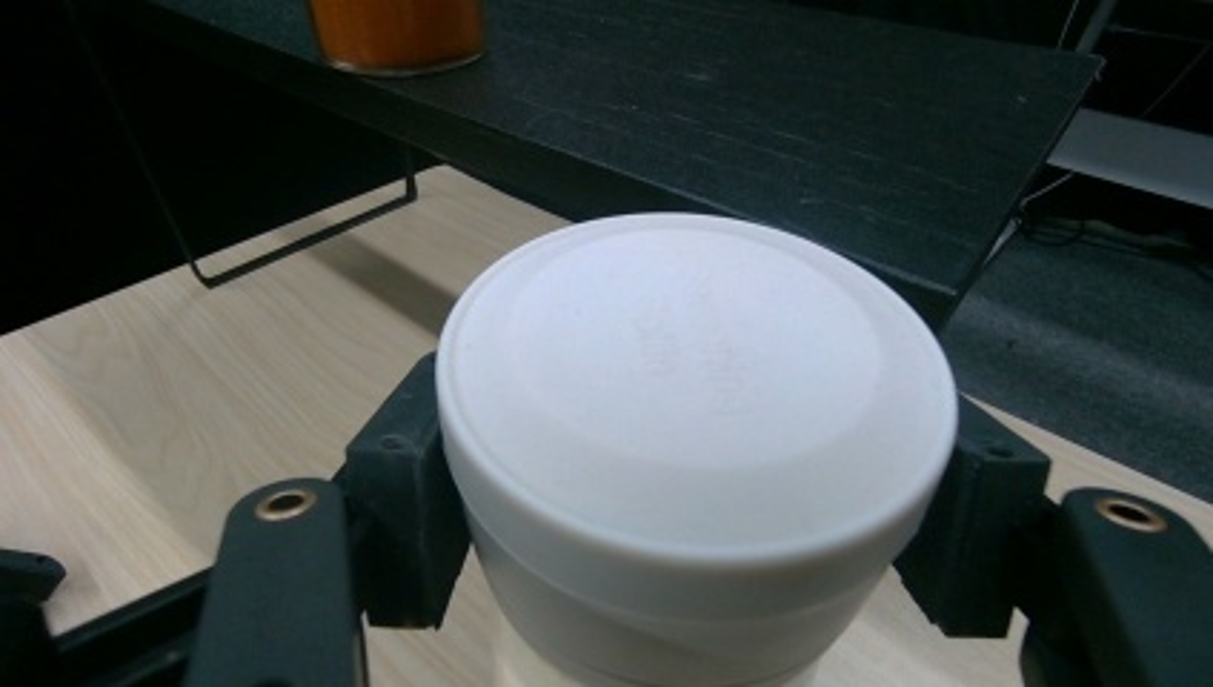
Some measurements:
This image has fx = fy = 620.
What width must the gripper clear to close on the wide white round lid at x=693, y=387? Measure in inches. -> 2.3 inches
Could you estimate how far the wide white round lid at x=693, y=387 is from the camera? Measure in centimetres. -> 7.0 centimetres
